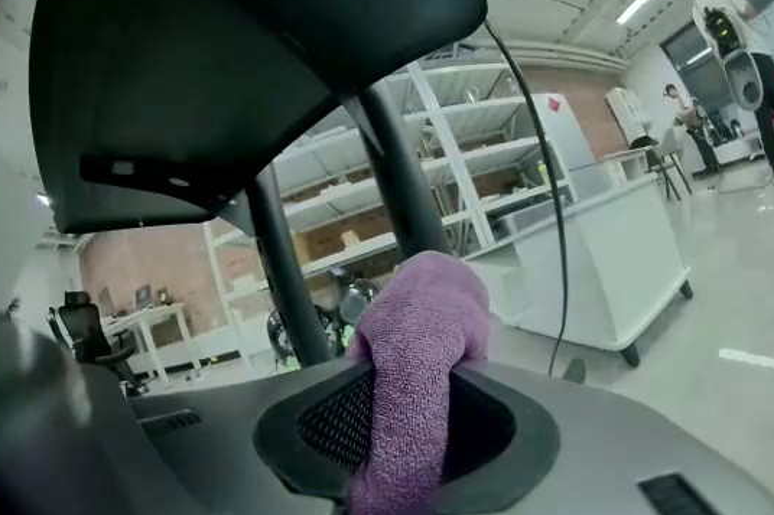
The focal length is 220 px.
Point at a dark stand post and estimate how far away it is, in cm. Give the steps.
Position in the image: (397, 173)
Endpoints: (376, 181), (418, 166)
Apparent size = √((418 - 376)² + (181 - 166)²) = 45 px
Physical size ≈ 4.3 cm
Depth = focal length · physical size / apparent size = 220 · 4.3 / 45 = 21.0 cm
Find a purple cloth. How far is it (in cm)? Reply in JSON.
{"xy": [426, 322], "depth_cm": 9.0}
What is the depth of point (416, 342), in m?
0.084
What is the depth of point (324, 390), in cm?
6.4
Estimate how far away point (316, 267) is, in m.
1.384
